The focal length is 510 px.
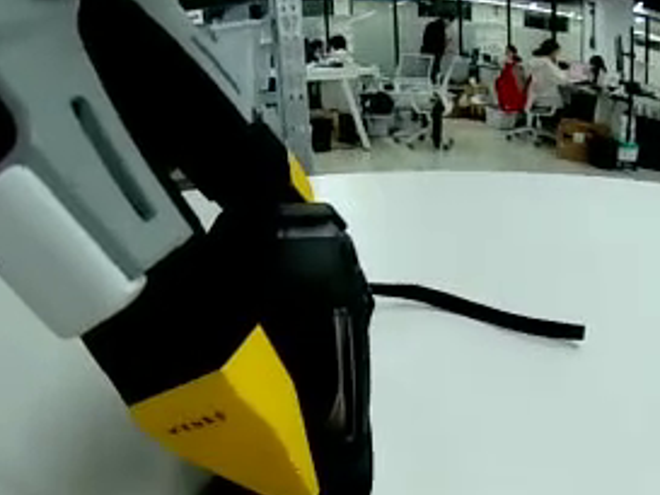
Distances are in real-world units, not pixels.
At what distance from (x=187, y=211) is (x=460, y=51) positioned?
6155 mm

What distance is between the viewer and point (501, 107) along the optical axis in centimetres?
507.2

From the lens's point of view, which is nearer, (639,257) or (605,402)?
(605,402)

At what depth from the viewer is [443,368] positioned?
0.219 metres

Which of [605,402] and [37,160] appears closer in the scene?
[37,160]

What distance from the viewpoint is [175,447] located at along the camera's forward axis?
9.9 cm

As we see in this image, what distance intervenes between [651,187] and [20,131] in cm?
68.3

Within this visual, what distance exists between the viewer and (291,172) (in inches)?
7.19

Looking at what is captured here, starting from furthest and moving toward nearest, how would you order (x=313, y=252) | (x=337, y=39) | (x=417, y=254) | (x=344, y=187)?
(x=337, y=39)
(x=344, y=187)
(x=417, y=254)
(x=313, y=252)

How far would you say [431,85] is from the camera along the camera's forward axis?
4880mm

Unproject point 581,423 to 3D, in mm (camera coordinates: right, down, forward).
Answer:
(103, 66, 180)

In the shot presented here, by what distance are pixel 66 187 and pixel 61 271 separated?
0.54 inches

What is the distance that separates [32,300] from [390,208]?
0.377 meters

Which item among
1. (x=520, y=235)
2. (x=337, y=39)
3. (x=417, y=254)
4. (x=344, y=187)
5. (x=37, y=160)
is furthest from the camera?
(x=337, y=39)

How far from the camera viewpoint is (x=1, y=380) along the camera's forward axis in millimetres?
222

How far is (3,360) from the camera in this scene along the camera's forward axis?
24.0 centimetres

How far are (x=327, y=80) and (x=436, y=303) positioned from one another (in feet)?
14.084

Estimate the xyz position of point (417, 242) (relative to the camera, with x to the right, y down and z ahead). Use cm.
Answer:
(6.1, -0.5, 36.1)

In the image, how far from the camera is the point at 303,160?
99.4 cm

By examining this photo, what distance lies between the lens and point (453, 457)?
16.7 cm

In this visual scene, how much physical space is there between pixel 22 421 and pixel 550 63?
5.421 m

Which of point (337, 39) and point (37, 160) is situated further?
point (337, 39)

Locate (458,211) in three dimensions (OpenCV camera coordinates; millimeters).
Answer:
(109, -34, 432)
